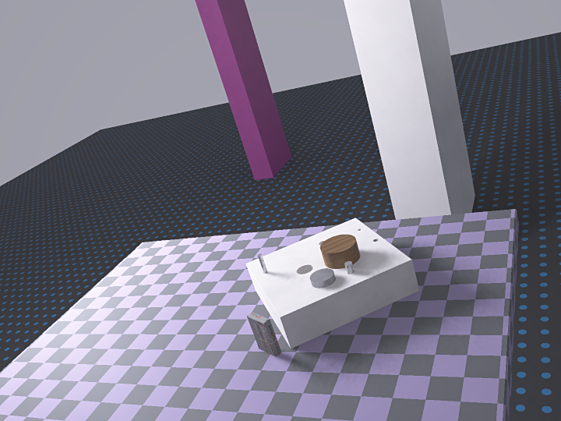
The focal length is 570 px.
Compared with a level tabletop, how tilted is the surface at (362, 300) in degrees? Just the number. 90
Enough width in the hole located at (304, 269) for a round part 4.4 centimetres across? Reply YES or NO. NO
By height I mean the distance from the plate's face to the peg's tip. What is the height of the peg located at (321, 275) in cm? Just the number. 1.0
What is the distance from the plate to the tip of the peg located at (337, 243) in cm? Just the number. 2.5
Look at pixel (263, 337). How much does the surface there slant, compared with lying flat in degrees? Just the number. 90
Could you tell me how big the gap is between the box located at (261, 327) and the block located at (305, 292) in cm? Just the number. 1.3
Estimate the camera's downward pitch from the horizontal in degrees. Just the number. 22
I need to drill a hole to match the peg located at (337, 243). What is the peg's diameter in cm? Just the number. 5.1
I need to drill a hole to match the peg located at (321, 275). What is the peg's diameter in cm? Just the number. 3.3
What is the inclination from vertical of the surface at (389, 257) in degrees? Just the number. 90
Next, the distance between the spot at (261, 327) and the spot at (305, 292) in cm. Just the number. 7.6
